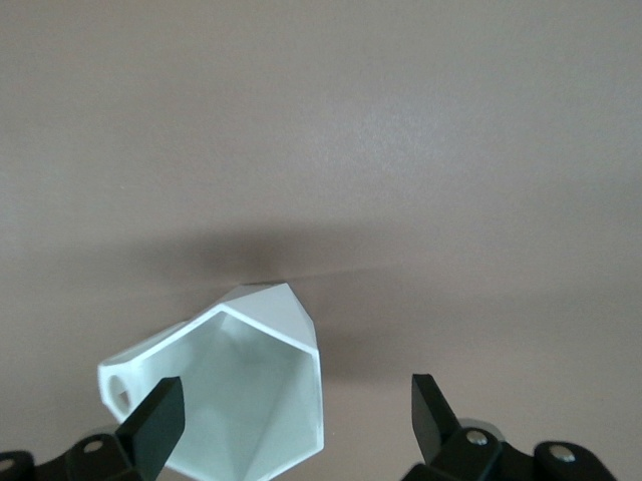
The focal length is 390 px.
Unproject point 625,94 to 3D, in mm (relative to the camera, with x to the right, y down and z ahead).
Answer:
(186, -91, 237)

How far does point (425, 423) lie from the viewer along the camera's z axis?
0.417ft

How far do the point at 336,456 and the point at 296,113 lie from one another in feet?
0.76

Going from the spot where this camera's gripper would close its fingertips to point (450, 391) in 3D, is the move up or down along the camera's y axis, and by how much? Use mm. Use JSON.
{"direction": "down", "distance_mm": 41}

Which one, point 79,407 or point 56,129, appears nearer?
point 56,129

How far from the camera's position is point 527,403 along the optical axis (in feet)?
0.86

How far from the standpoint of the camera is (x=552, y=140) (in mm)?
241

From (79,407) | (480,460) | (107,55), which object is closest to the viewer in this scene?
(480,460)

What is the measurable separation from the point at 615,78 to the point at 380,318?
0.680 feet

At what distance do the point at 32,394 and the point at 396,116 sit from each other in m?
0.31

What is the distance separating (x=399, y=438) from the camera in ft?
0.87

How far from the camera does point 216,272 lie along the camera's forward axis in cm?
25.4

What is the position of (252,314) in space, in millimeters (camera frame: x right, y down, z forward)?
(-30, 31, 166)

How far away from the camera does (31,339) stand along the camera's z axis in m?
0.26

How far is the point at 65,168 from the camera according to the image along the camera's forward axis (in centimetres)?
24.8

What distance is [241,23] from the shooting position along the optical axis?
9.26 inches

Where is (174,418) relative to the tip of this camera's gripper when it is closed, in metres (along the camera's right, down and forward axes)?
(-0.043, 0.004, -0.024)

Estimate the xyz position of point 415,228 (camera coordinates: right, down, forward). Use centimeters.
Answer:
(5.9, -0.8, 24.8)

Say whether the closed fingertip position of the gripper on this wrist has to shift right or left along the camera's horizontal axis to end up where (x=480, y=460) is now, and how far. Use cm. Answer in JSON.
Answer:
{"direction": "right", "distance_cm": 5.0}

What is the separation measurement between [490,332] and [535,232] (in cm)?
7.1

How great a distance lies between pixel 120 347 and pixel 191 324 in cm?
9.4

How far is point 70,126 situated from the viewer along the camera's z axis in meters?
0.24

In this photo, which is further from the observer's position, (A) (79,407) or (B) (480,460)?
(A) (79,407)

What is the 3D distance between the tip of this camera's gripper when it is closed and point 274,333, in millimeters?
24

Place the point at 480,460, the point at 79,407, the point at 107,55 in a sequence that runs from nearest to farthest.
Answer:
the point at 480,460 → the point at 107,55 → the point at 79,407

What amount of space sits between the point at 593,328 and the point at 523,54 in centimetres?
18.2
